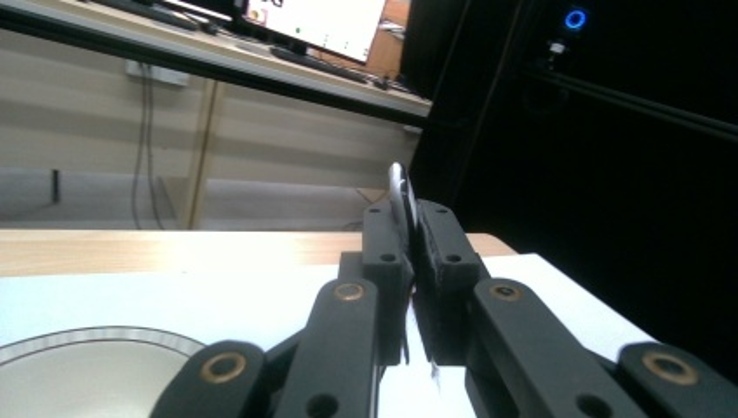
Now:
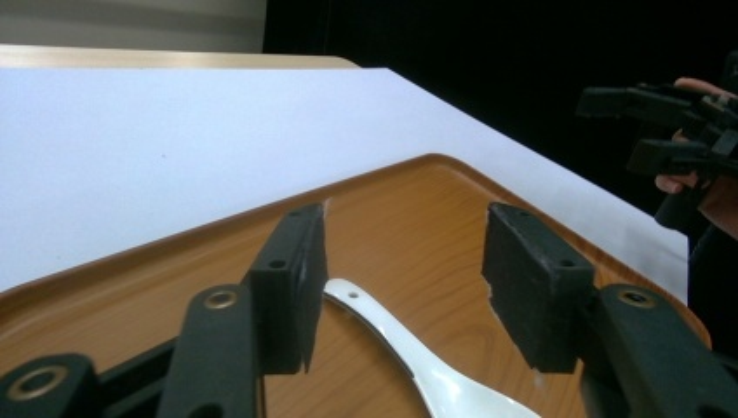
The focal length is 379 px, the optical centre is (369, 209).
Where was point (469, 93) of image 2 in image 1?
[602, 261]
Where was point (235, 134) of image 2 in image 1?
hidden
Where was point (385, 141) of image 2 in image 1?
hidden
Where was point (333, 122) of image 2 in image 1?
hidden
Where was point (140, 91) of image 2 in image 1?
hidden
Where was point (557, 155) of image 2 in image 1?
[717, 351]
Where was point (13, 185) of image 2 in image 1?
hidden
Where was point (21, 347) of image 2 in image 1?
out of view
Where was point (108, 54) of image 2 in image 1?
[331, 239]
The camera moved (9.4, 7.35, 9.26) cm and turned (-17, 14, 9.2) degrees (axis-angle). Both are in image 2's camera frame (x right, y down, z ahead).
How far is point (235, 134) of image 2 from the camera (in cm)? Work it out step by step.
Match in image 1: hidden, so can't triangulate
Depth by eye ≈ 31.7 cm
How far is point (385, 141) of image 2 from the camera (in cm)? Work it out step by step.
Match in image 1: hidden, so can't triangulate
Depth by eye ≈ 40.5 cm
